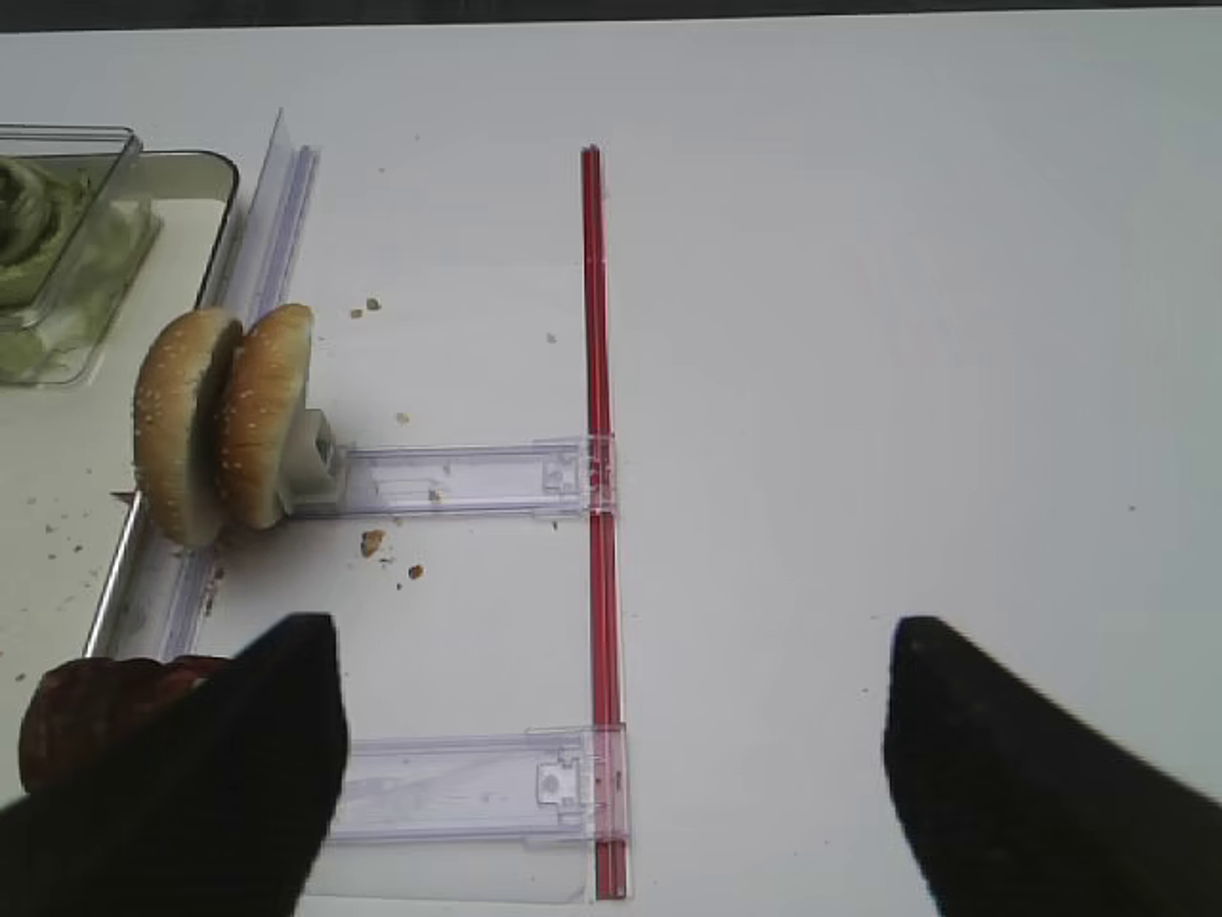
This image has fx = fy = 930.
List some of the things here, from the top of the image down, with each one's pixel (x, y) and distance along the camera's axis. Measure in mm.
clear plastic container: [77, 228]; 457 mm
sesame burger bun: [266, 390]; 333 mm
sesame burger bun: [178, 392]; 321 mm
dark brown glossy object: [81, 707]; 285 mm

